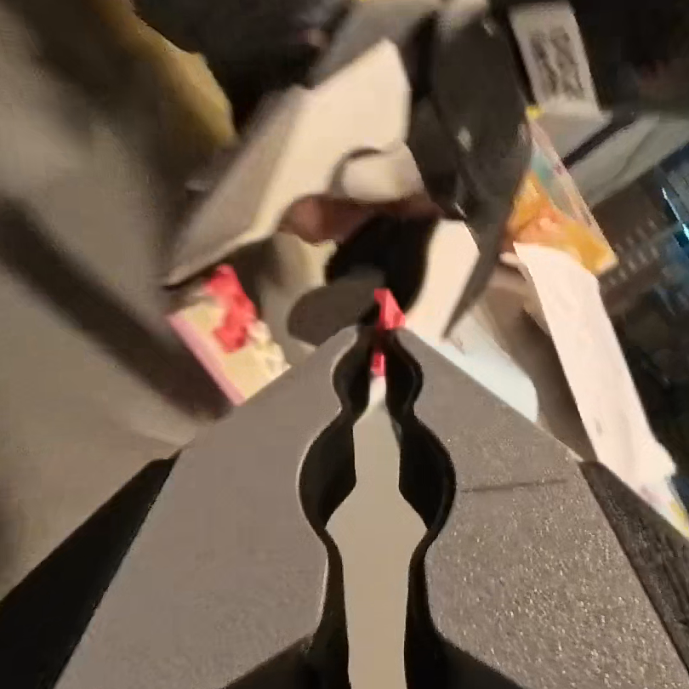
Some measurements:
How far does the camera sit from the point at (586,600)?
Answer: That's 72 millimetres.
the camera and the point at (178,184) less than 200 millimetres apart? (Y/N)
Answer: N.
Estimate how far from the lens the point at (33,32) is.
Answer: It's roughly 250 millimetres from the lens.
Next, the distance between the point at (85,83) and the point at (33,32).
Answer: approx 21 millimetres
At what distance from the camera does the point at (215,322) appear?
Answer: It's roughly 171 millimetres from the lens.
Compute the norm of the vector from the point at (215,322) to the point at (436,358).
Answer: 71 millimetres or so.
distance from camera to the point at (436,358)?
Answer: The point at (436,358) sits about 118 millimetres away.
